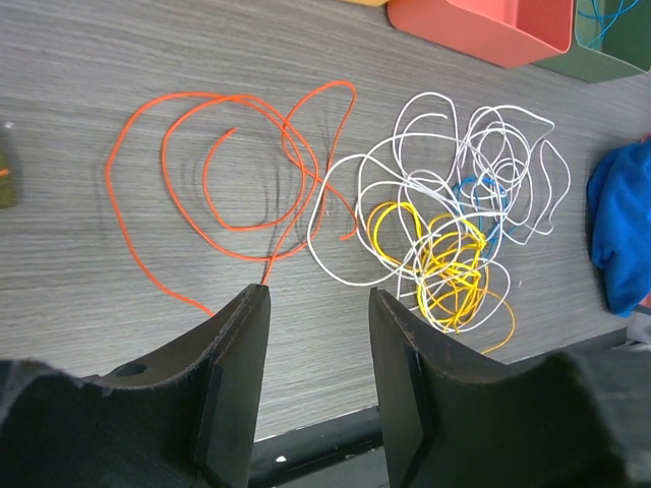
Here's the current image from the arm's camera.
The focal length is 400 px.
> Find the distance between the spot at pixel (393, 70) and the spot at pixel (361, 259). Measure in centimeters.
16.3
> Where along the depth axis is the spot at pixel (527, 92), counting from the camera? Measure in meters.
0.445
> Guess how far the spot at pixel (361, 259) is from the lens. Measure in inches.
13.3
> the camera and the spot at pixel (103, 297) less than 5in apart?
No
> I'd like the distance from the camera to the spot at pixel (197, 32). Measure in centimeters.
25.2
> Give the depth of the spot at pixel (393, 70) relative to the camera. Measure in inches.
13.3
